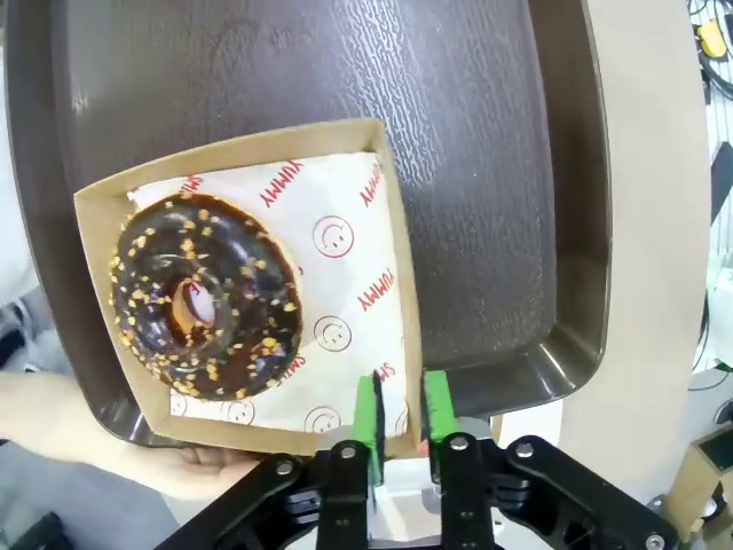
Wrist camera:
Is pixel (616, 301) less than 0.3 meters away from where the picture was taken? no
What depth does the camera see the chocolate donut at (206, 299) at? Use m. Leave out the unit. 0.157
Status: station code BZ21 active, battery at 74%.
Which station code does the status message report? The station code is BZ21.
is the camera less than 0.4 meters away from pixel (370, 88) yes
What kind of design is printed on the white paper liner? It has red smiley faces and words such as "YUMMY" printed on it.
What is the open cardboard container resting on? A dark brown tray
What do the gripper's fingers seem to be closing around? The edge of the cardboard box
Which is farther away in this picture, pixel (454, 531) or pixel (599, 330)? pixel (599, 330)
